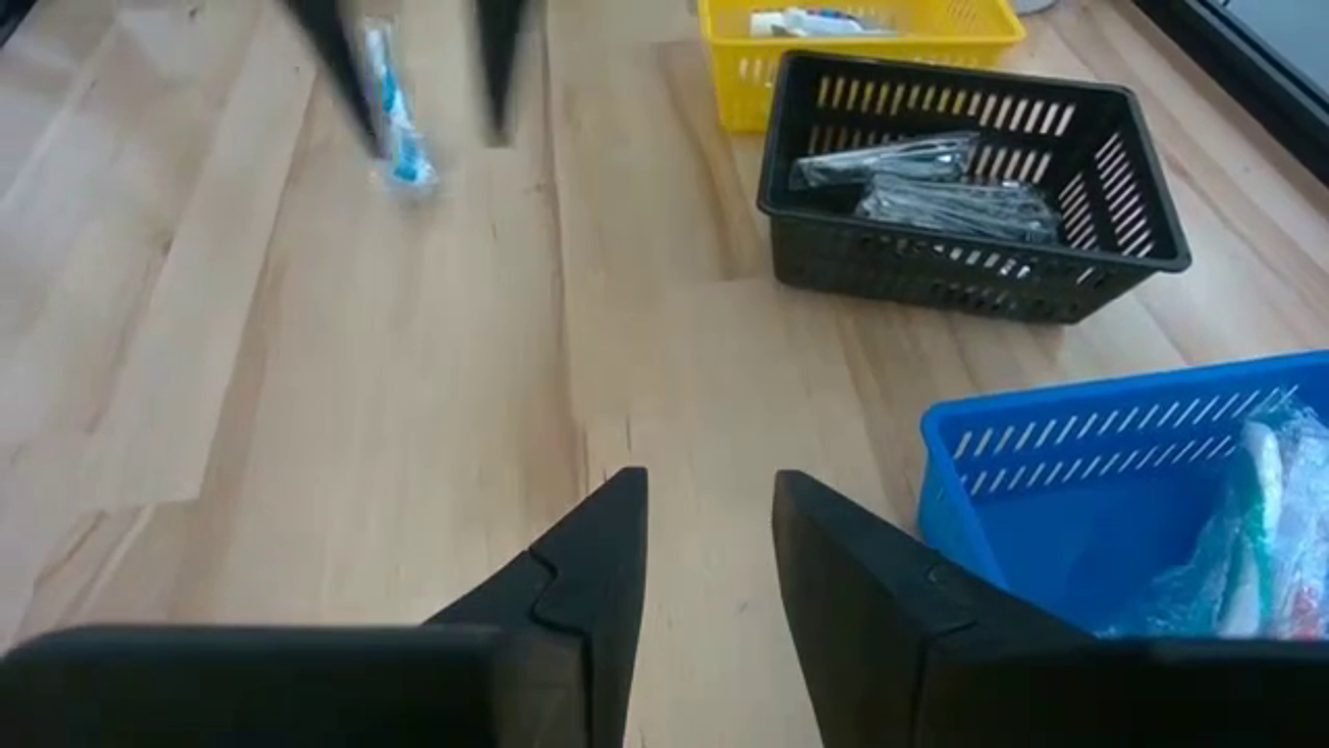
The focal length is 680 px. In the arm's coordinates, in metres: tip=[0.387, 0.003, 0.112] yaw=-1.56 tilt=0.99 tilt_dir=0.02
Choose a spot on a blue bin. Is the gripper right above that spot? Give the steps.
Blue bin: at (1072, 485)
Where the gripper would land: (697, 672)
Error right in the image ≈ 0.136 m
Error up in the image ≈ 0.060 m
Image right, in the arm's axes = (cos(yaw), sin(yaw)) = (cos(-1.56), sin(-1.56)) = (0.011, -1.000)
Image up, in the arm's axes = (-sin(yaw), cos(yaw)) = (1.000, 0.011)
Move = error right × image right + error up × image up = 0.136 × (0.011, -1.000) + 0.060 × (1.000, 0.011) = (0.061, -0.135) m
Target = tip + move = (0.387, 0.003) + (0.061, -0.135) = (0.448, -0.132) m
Distance to move = √(0.061² + (-0.135)²) = 0.148 m
Lined up (within 0.02 m)? 0.148 ≥ 0.02, so no
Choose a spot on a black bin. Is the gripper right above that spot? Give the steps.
Black bin: at (1064, 131)
Where the gripper would land: (697, 672)
Error right in the image ≈ 0.176 m
Error up in the image ≈ 0.224 m
Image right, in the arm's axes = (cos(yaw), sin(yaw)) = (cos(-1.56), sin(-1.56)) = (0.011, -1.000)
Image up, in the arm's axes = (-sin(yaw), cos(yaw)) = (1.000, 0.011)
Move = error right × image right + error up × image up = 0.176 × (0.011, -1.000) + 0.224 × (1.000, 0.011) = (0.226, -0.174) m
Target = tip + move = (0.387, 0.003) + (0.226, -0.174) = (0.613, -0.171) m
Distance to move = √(0.226² + (-0.174)²) = 0.285 m
Lined up (within 0.02 m)? 0.285 ≥ 0.02, so no
